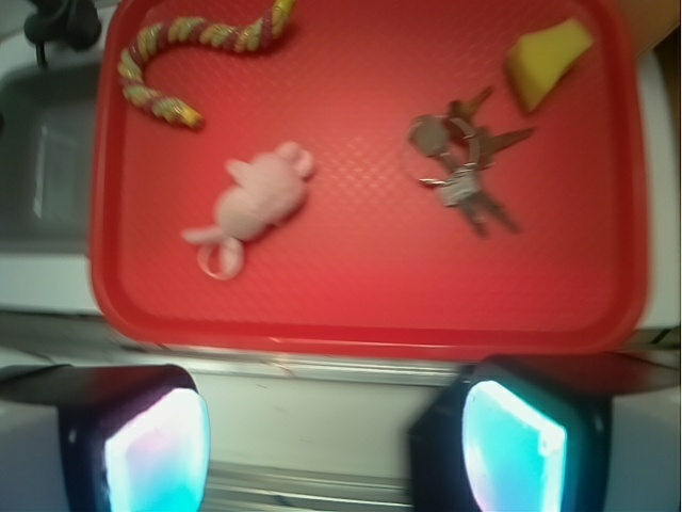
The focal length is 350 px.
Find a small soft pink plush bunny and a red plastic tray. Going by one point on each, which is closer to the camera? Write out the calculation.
Small soft pink plush bunny: pixel (269, 192), depth ≈ 23.6 cm
Red plastic tray: pixel (377, 272), depth ≈ 25.9 cm
Depths: 23.6 < 25.9
Answer: small soft pink plush bunny
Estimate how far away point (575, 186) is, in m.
0.245
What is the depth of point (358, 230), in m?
0.261
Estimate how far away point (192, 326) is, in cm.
26.7
